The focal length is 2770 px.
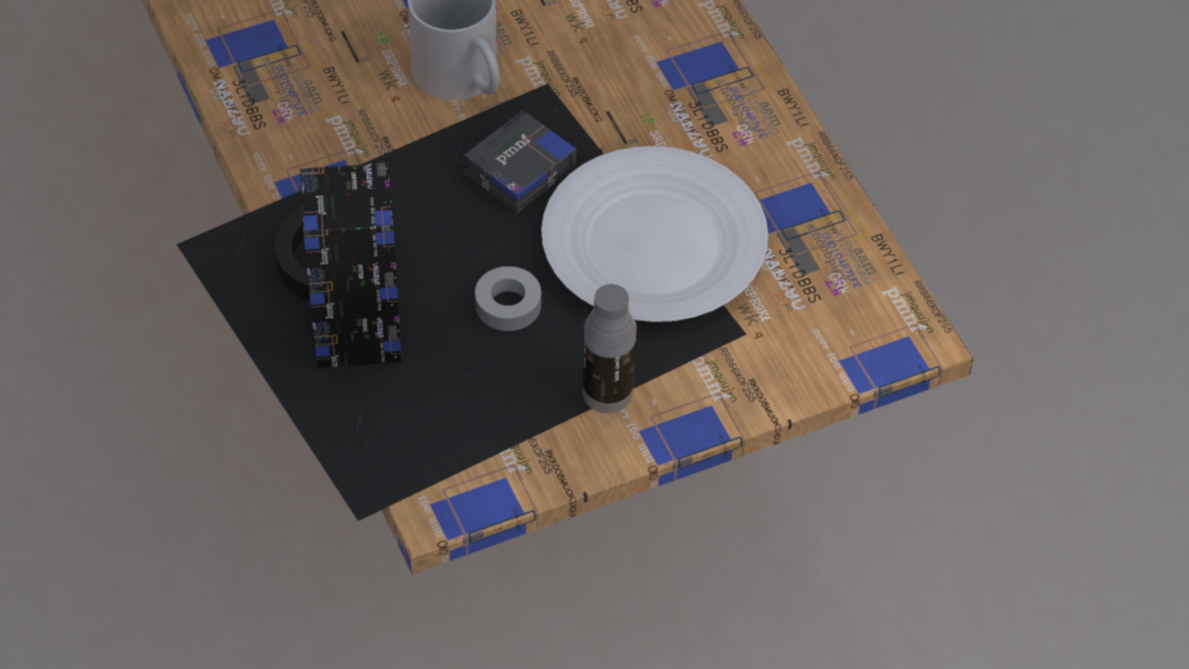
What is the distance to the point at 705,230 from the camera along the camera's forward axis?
2629 mm

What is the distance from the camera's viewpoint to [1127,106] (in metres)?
3.586

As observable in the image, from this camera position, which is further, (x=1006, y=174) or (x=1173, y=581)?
(x=1006, y=174)

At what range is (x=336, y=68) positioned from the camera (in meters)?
2.752

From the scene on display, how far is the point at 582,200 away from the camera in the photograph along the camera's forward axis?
2639 mm

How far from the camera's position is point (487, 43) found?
266.5 cm

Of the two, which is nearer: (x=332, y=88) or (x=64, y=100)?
(x=332, y=88)

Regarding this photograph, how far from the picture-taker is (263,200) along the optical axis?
2648 mm

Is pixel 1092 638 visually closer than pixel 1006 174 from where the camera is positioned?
Yes

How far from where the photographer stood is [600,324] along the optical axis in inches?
95.09

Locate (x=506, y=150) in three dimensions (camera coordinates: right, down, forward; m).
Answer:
(-0.084, -0.175, 2.653)

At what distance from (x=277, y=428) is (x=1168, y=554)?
40.96 inches

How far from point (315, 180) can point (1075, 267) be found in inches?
51.87

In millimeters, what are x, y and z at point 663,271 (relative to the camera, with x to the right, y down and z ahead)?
(65, -59, 2598)

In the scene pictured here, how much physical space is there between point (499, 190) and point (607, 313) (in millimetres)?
287

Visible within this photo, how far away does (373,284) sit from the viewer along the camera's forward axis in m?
2.438

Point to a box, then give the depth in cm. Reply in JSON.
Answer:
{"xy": [351, 264], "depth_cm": 241.2}

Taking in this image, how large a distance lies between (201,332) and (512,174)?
81.9 cm
